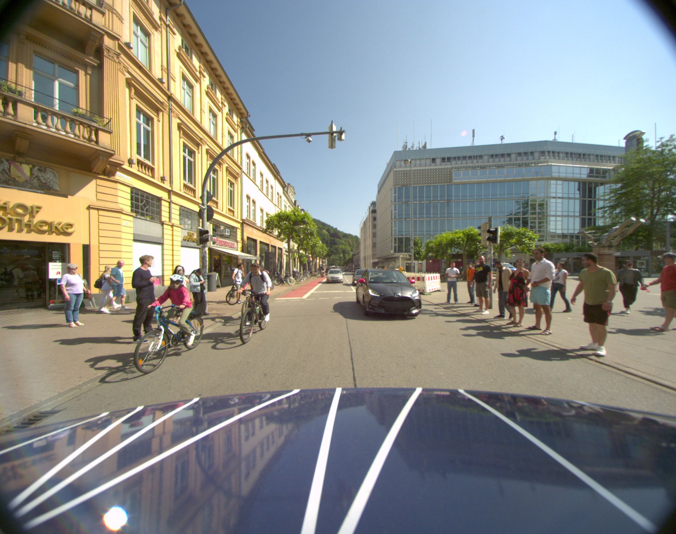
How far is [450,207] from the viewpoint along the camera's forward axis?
57.4 meters

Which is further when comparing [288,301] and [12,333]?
[288,301]

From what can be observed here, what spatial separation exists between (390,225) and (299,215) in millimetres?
44348

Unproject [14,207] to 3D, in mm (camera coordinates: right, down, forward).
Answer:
(-10288, -1976, 7531)

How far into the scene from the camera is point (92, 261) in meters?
9.00

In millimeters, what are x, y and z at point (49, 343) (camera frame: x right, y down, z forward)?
(-6542, 1661, 5353)

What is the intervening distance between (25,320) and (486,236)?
15.3 m

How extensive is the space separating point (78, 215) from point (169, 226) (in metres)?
3.94

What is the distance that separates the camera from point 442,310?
9.22 meters

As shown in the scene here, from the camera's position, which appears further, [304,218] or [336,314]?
[304,218]

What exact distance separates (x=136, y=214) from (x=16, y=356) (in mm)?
10110

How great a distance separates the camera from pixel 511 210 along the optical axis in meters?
55.5

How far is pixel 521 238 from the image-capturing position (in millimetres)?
23818

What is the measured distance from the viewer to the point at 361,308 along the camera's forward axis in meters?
8.23

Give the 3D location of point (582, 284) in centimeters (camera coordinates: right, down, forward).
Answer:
(441, 27, 431)

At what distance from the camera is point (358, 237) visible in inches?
2371

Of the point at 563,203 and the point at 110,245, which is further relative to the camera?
the point at 563,203

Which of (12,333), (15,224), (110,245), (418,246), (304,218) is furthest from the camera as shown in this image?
(418,246)

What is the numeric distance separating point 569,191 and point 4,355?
264 ft

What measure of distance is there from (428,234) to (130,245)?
57301 millimetres

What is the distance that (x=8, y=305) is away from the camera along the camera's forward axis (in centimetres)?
871

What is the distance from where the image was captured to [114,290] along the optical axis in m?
7.93

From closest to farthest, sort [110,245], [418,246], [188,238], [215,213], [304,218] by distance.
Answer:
1. [110,245]
2. [188,238]
3. [215,213]
4. [304,218]
5. [418,246]
